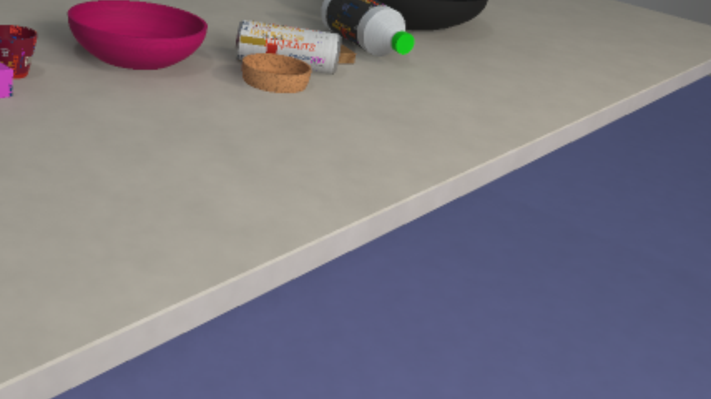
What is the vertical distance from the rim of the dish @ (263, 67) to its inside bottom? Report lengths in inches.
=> 0.8 inches.
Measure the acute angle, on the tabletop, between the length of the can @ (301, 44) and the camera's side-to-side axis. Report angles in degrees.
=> 1 degree.
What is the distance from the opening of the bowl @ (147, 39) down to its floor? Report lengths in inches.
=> 1.9 inches.
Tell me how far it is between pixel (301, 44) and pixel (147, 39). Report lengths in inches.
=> 8.4 inches.
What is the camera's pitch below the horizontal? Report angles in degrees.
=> 24 degrees.
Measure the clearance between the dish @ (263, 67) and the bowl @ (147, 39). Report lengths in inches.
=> 2.1 inches.
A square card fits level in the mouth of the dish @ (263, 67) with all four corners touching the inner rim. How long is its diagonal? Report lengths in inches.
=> 3.2 inches.
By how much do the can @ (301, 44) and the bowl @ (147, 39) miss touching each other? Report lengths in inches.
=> 1.7 inches.
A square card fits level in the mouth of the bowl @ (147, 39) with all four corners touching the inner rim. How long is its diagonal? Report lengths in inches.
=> 6.4 inches.
